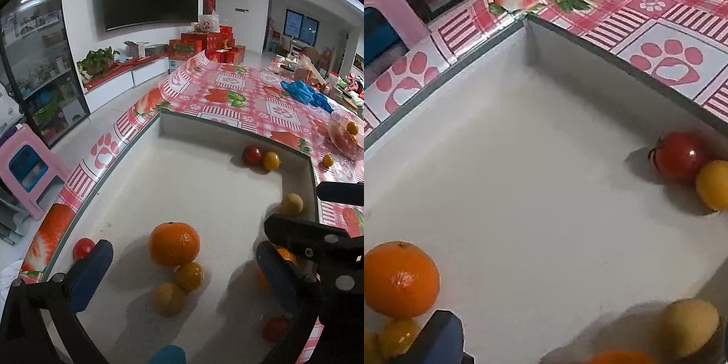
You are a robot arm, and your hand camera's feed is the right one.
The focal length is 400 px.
The red tomato seen at column 681, row 154 is approximately 0.9 inches in width.
In camera coordinates, the pale yellow fruit seen at column 689, row 324 has a depth of 5.6 inches.
For the red tomato seen at column 681, row 154 versus the white shallow tray seen at column 551, row 51, closer to the camera is the red tomato.
Taking depth into account, the red tomato seen at column 681, row 154 and the white shallow tray seen at column 551, row 51 are 4.5 inches apart.
